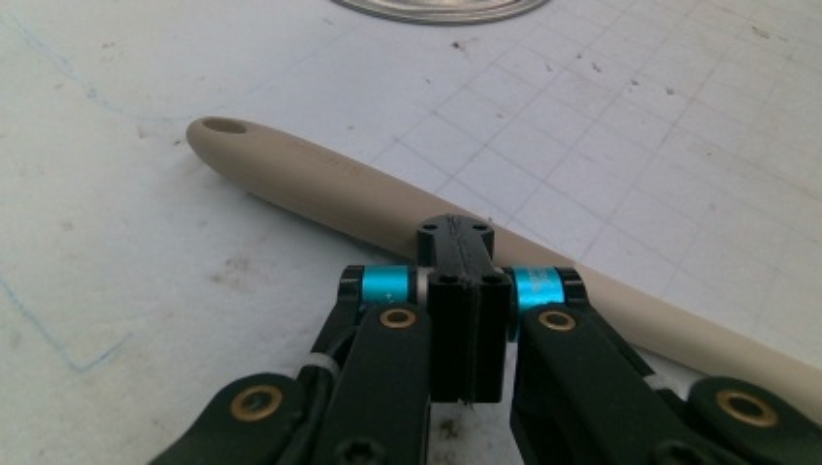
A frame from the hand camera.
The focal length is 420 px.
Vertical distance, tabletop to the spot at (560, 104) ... 0 millimeters
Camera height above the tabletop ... 108 millimeters
